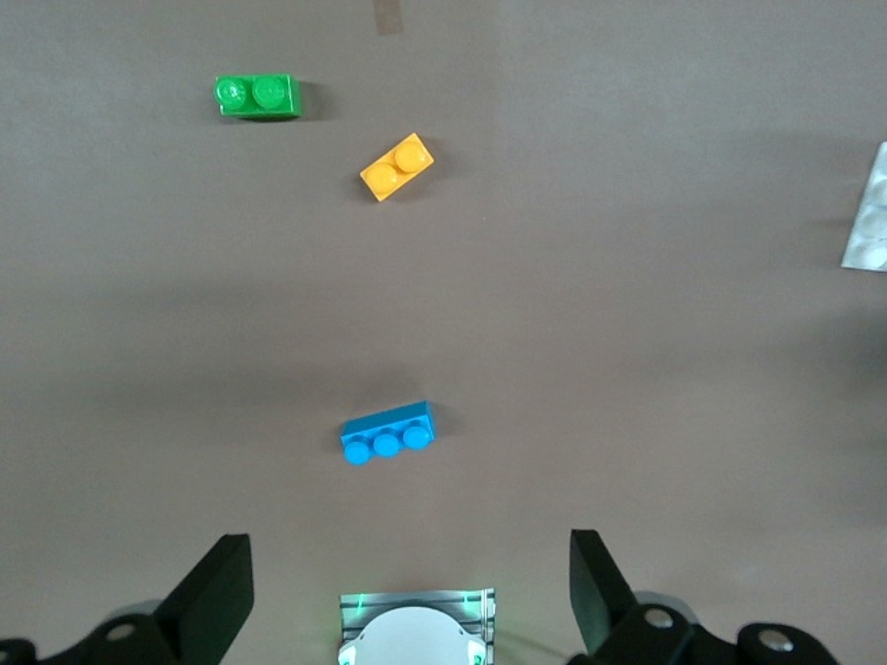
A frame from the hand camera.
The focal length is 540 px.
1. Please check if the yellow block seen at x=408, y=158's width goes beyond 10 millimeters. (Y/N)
Y.
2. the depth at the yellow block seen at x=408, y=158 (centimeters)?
About 46.9 centimeters.
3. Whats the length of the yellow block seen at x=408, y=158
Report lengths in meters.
About 0.061 meters.
